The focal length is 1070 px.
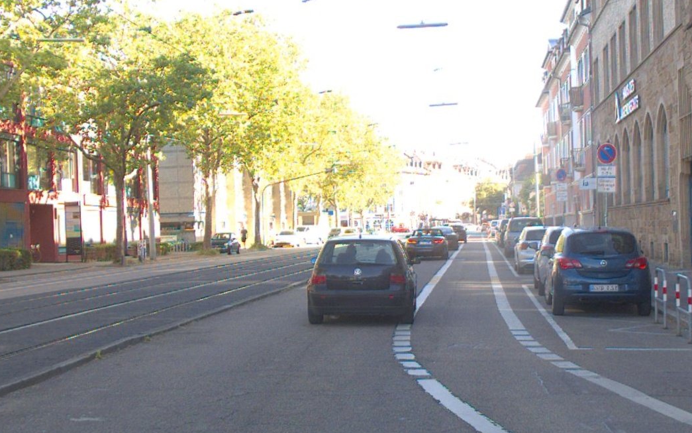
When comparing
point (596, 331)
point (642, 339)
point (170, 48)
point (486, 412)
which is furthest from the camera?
point (170, 48)

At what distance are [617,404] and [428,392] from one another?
1.72 m

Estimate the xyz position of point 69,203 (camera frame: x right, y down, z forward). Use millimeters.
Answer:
(-14973, -677, 58498)

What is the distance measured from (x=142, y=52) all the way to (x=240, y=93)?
16726 millimetres

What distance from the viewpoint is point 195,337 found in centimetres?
1482

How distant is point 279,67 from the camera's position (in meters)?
68.7

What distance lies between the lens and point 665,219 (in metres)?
33.1

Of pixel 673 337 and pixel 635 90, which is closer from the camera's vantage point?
pixel 673 337

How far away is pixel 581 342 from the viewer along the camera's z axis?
45.6 feet

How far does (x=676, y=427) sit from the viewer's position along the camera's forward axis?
8.05 metres

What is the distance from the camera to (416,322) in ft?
54.8

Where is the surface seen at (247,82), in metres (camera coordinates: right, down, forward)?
(-6.15, -7.98, 67.47)

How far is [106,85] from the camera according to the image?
163 ft

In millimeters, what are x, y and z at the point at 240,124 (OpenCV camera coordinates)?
(-6357, -5278, 64748)

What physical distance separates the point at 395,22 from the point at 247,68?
3198 centimetres

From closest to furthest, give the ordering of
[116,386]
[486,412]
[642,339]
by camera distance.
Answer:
[486,412] → [116,386] → [642,339]

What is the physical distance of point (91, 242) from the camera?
2533 inches

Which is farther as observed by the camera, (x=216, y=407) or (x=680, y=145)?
(x=680, y=145)

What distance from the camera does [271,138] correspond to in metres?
70.2

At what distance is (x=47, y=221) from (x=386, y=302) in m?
45.7

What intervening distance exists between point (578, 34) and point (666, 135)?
77.1 feet

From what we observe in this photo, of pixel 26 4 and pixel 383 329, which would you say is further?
pixel 26 4

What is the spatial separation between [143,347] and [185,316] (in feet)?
12.6
